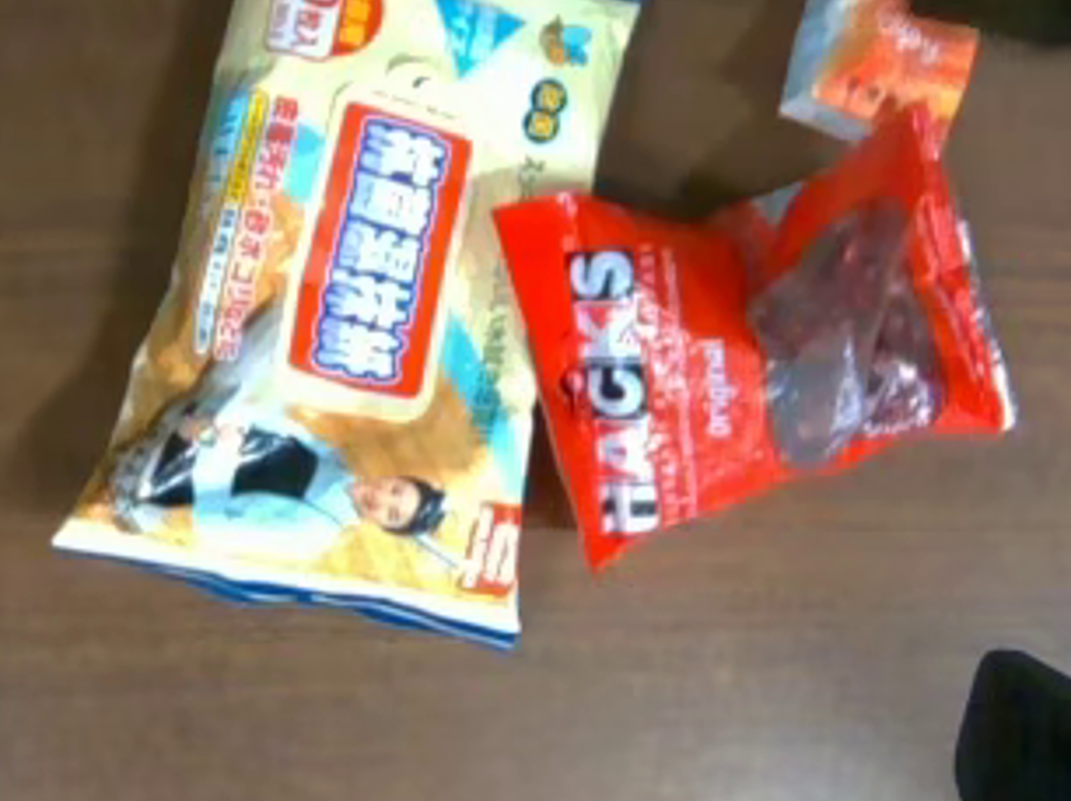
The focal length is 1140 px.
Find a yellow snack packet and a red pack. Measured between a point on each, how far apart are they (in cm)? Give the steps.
Yellow snack packet: at (313, 473), depth ~ 32.2 cm
Red pack: at (764, 341), depth ~ 34.1 cm
Offset in the image plane ~ 13.9 cm
Depth offset = 34.1 - 32.2 = 1.9 cm
Straight-line distance = sqrt(offset in the image plane**2 + depth offset**2) = sqrt(13.9**2 + 1.9**2) = 14.0 cm
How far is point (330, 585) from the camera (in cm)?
32.2
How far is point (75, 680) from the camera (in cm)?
34.0
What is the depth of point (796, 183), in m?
0.39
